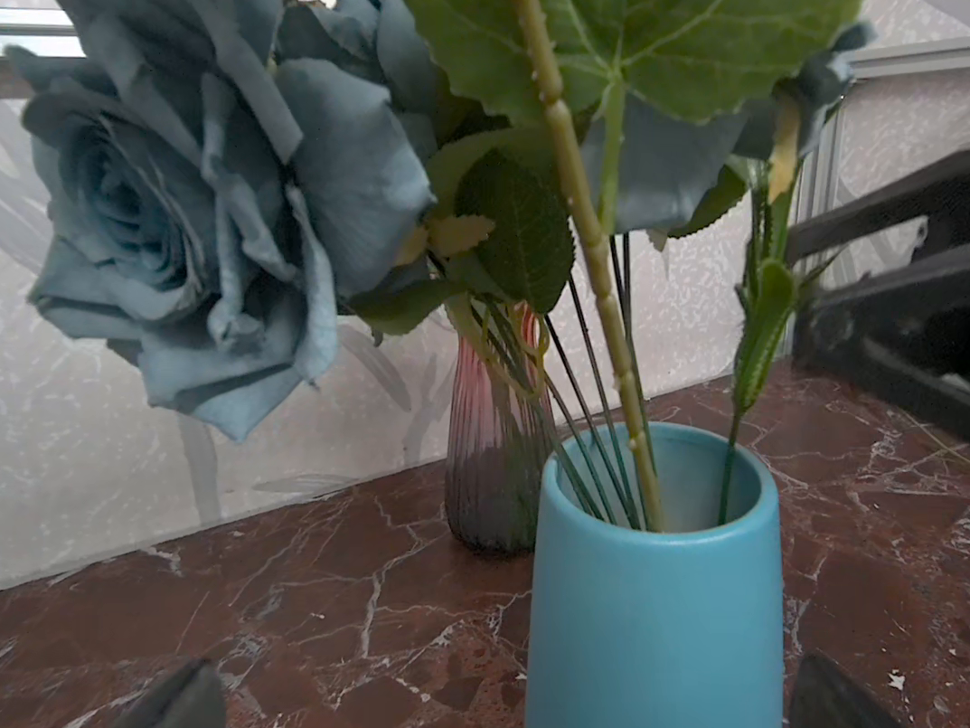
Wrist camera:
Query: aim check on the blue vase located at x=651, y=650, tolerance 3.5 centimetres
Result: no
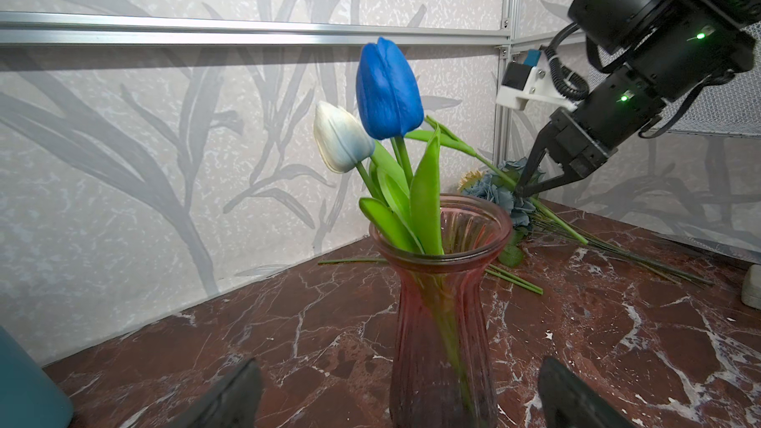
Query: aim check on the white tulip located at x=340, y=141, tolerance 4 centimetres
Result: no
